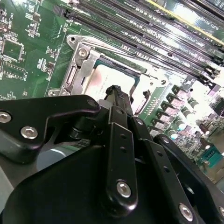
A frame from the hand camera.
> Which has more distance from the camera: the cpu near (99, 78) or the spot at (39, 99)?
That's the cpu near (99, 78).
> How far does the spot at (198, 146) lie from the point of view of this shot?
The camera is 23.3 centimeters from the spot at (198, 146).
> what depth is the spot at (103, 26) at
15.2 centimeters.
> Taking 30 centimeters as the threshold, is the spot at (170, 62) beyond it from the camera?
no
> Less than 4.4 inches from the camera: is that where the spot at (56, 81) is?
no
